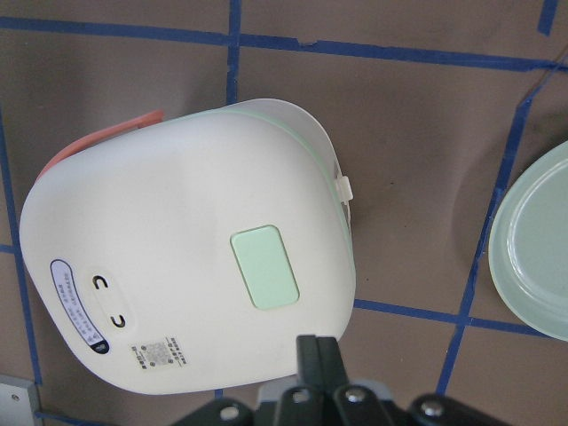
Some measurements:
> Which is further into the scene, the point at (508, 197) or the point at (152, 340)?
That would be the point at (508, 197).
> Camera-to-point at (59, 281) range? Round it.
Approximately 23 centimeters.
> I need to know which is nearer the camera, the point at (301, 265) or the point at (99, 41).
Pretty sure it's the point at (301, 265).
> What distance is the point at (388, 127) from the camera at? Round it.
About 35 centimeters.
> What distance is there between the point at (508, 197) and the point at (294, 152)? Round it.
Straight line: 22 centimeters.
